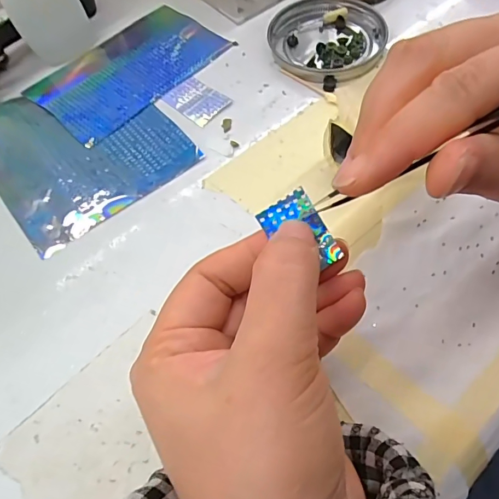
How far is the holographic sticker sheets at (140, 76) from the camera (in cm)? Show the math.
Opposite edges: (23, 95), (232, 44)
True size ≈ 14.6 cm
Apparent size = √((232 - 23)² + (95 - 44)²) = 215 px
Focal length ≈ 430 px
Depth = focal length × true size / apparent size = 430 × 14.6 / 215 = 29.2 cm
